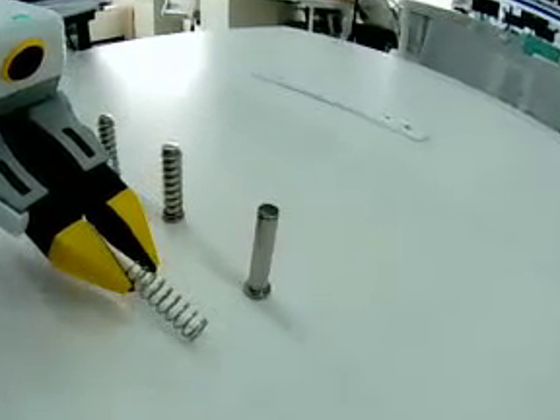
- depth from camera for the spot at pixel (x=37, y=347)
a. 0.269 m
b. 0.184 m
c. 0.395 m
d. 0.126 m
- b
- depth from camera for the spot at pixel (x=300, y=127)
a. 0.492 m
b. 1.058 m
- a
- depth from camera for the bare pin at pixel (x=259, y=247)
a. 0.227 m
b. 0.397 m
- a
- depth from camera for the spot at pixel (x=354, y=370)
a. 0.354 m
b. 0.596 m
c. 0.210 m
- c
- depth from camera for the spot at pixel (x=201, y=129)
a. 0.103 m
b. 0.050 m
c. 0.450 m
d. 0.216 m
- c
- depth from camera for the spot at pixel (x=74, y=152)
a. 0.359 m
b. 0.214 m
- b
